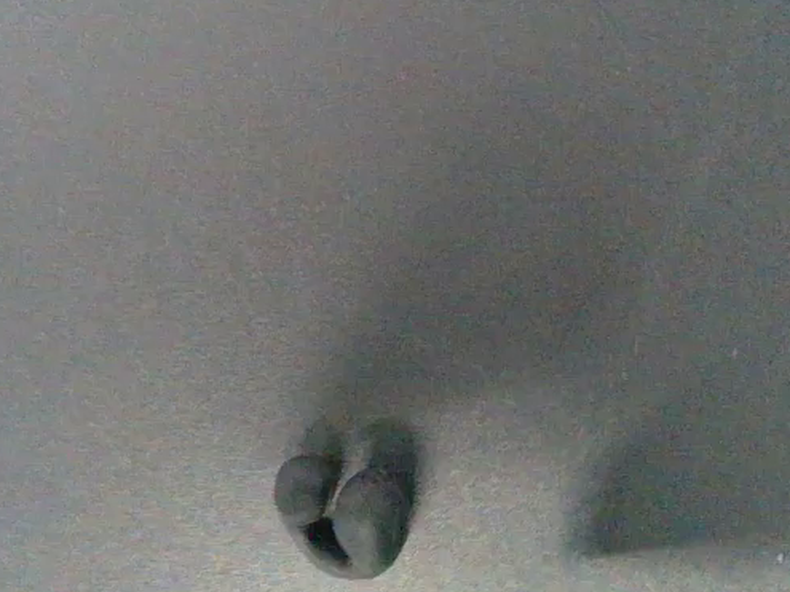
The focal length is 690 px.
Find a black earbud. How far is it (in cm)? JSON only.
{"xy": [353, 535], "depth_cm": 12.3}
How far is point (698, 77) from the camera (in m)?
0.120
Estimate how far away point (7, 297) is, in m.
0.164
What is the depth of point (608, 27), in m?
0.125
